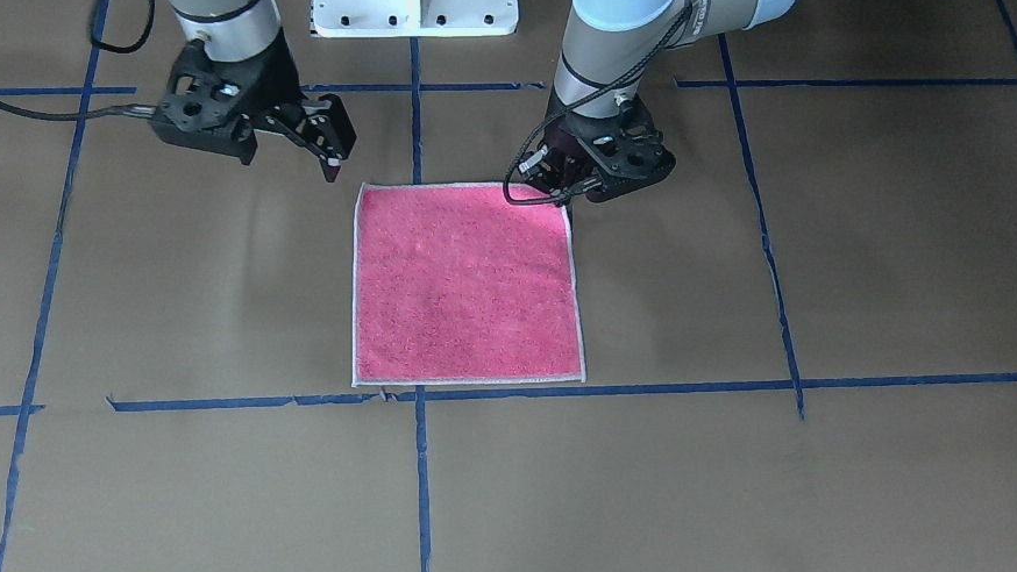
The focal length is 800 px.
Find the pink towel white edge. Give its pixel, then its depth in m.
(456, 284), 0.885 m
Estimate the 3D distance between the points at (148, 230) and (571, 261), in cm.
47.5
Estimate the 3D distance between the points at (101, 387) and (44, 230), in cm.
20.5
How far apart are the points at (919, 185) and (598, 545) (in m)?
0.592
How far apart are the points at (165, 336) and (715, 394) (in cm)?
58.4
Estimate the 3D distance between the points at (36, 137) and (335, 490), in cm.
55.4
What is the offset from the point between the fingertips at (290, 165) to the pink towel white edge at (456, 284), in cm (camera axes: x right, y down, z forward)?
16.4, 11.7, 8.2
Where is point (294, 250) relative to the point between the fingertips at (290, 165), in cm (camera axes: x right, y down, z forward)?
-1.5, 7.9, 8.8
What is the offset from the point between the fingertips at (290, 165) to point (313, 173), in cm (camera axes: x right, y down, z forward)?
-0.4, -1.4, 13.7
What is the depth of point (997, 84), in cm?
104.0
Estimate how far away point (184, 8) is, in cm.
59.4
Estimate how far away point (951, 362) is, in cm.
87.9
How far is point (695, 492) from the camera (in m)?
0.808
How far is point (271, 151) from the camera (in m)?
0.954
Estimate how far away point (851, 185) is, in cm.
96.6
